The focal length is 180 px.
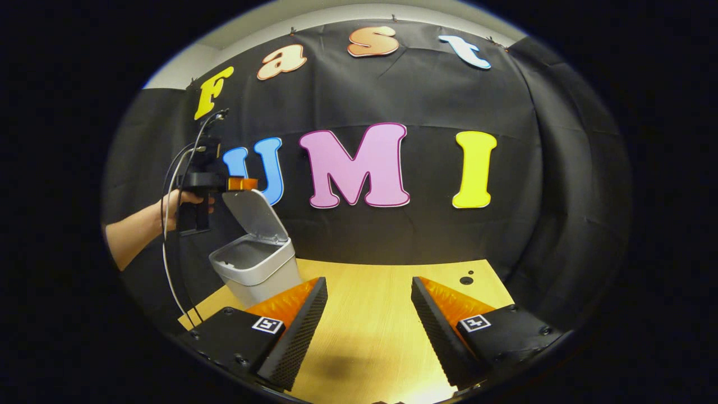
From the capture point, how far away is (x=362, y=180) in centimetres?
61.1

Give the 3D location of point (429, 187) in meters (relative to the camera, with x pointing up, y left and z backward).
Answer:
(0.075, -0.241, -0.591)

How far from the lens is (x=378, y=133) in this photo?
547mm

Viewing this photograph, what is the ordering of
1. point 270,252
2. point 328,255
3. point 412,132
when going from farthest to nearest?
point 328,255 → point 412,132 → point 270,252

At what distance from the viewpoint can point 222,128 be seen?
1.899 ft

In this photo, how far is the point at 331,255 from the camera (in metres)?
0.781

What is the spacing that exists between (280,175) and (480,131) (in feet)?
2.592

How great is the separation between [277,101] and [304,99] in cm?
12.4

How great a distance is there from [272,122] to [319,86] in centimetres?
24.7

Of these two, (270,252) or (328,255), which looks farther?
(328,255)

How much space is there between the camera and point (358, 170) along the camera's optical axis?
600 millimetres

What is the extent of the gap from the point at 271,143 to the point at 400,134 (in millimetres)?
487

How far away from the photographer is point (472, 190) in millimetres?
569

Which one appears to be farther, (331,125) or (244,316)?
(331,125)

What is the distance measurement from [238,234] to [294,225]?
0.323 m

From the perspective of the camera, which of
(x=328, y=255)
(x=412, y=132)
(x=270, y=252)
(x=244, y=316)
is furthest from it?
(x=328, y=255)

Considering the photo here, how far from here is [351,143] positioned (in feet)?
1.888

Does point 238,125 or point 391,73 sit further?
point 238,125

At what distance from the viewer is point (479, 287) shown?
52.3 cm

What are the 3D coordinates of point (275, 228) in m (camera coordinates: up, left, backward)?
(-0.068, 0.232, -0.451)

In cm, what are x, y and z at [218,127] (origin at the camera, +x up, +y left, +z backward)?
(42.5, 66.9, -56.5)

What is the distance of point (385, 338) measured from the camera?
38.4cm

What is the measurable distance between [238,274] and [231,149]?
2.108 ft
